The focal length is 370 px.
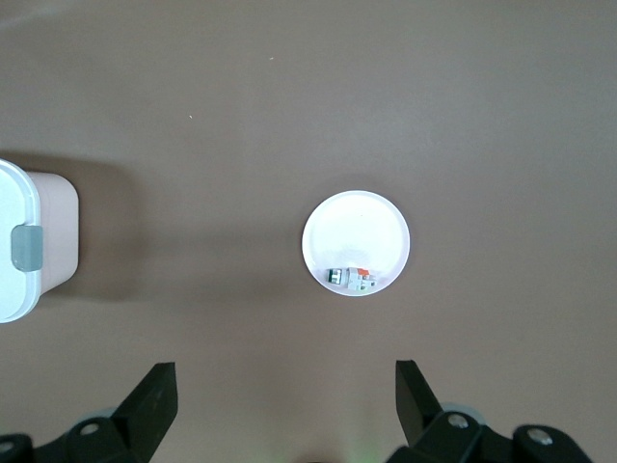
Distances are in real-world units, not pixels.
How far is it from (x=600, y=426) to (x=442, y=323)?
1.191 feet

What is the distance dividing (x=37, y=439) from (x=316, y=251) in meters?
0.678

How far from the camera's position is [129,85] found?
632 millimetres

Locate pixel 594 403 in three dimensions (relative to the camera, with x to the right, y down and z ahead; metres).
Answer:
(0.529, 0.318, 0.690)

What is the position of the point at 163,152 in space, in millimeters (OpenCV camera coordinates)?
(-256, -139, 647)

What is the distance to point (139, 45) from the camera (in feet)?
2.038

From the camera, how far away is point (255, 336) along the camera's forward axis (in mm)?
693

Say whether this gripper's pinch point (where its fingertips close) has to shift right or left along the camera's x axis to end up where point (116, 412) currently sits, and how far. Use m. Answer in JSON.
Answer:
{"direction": "left", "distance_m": 0.049}

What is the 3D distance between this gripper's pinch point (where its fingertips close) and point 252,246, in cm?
51.4

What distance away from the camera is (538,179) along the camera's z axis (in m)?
0.634

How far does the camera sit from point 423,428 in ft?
0.372

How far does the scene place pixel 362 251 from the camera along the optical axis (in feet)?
2.164

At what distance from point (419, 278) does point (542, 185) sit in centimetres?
26.1

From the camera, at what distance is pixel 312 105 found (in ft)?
2.059

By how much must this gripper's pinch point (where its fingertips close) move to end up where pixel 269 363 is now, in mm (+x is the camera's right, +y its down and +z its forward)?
(-67, 185, 536)

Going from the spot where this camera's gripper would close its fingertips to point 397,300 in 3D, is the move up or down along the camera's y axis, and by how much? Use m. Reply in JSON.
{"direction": "down", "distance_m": 0.062}

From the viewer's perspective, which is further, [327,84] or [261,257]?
[261,257]

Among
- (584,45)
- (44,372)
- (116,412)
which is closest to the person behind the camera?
(116,412)

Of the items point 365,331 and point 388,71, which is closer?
point 388,71

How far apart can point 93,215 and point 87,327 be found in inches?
8.47

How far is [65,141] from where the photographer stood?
0.649 m

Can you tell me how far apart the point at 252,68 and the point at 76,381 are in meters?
0.675

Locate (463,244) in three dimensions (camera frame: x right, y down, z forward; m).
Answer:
(0.268, 0.020, 0.655)

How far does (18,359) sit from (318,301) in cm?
59.2

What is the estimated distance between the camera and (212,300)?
685 millimetres

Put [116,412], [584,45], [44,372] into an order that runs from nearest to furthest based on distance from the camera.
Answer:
[116,412]
[584,45]
[44,372]

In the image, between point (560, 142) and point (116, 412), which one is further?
point (560, 142)
